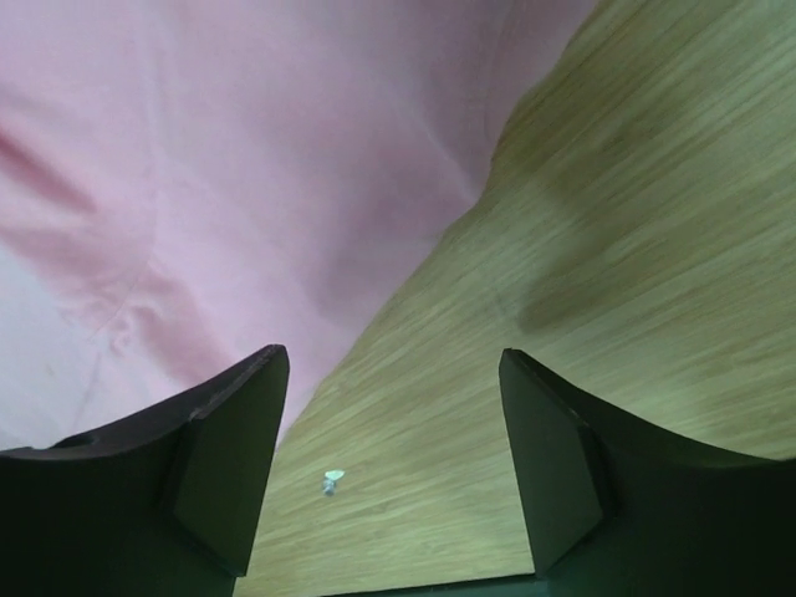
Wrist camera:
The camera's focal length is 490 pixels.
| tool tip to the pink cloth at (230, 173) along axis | 6 cm |
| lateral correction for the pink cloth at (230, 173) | Left |
